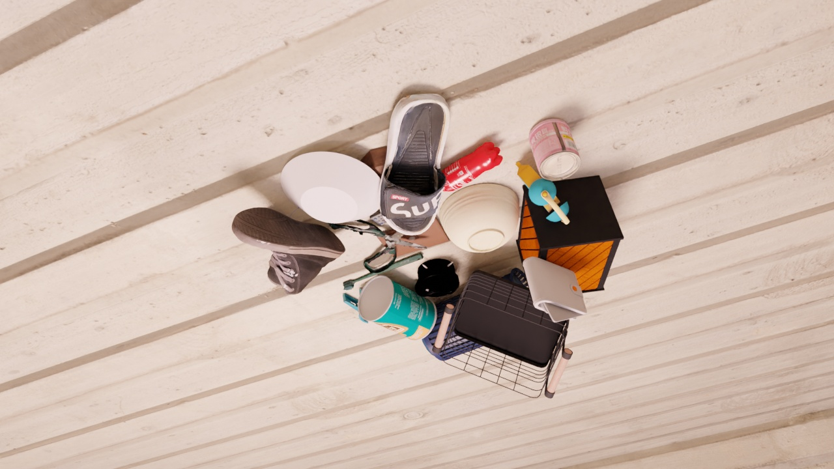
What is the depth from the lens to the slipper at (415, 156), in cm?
93.7
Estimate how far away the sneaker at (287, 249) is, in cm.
102.7
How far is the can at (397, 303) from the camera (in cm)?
127.9
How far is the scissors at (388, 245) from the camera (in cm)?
114.4
